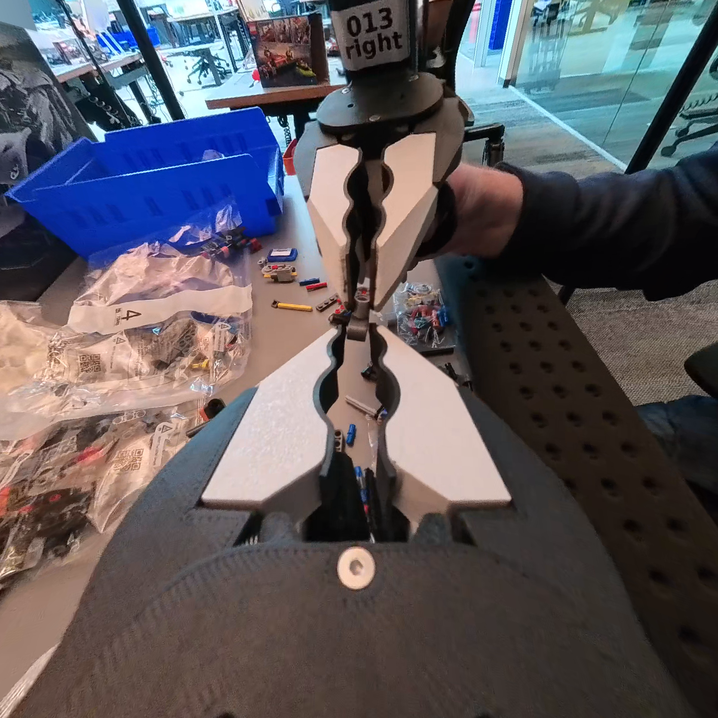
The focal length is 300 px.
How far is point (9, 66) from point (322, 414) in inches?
25.04

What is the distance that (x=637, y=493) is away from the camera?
17.0cm

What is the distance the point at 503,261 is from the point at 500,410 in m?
0.170

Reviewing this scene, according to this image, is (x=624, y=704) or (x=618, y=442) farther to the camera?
(x=618, y=442)

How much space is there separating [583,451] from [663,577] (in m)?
0.064

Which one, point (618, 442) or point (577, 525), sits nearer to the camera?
point (577, 525)

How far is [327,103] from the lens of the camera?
0.181 metres

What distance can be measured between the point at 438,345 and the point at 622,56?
187.34 inches

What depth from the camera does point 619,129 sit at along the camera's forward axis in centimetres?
229.3

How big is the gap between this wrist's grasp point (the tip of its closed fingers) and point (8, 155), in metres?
0.531

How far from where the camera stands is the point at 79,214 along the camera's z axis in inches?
14.36

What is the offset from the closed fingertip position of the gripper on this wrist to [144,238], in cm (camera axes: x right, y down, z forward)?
(-26.9, -13.6, 22.7)

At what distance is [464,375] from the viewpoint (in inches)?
9.83

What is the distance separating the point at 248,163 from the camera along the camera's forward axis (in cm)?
34.6

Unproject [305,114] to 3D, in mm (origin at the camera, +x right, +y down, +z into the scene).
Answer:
(-244, -1111, 1367)

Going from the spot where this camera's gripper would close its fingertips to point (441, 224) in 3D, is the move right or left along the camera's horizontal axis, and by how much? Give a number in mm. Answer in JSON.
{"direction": "right", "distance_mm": 48}

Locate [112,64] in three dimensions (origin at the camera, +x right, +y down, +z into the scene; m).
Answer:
(-1.775, -2.114, 2.165)

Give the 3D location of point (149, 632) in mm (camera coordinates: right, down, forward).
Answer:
(-30, 39, 43)

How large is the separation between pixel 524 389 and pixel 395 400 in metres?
0.168

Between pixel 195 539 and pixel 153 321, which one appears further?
pixel 153 321

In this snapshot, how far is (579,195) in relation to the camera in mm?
259

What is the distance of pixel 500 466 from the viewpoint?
0.230 feet

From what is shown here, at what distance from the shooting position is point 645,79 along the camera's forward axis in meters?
2.752

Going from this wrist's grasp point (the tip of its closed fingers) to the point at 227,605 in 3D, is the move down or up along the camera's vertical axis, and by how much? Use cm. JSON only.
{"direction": "down", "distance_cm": 5.2}

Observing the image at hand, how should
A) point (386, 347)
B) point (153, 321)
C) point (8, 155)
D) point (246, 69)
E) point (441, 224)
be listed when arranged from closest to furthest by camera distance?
point (386, 347), point (441, 224), point (153, 321), point (8, 155), point (246, 69)

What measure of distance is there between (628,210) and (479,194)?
0.132 m

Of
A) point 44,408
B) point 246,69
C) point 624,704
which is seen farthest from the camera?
point 246,69
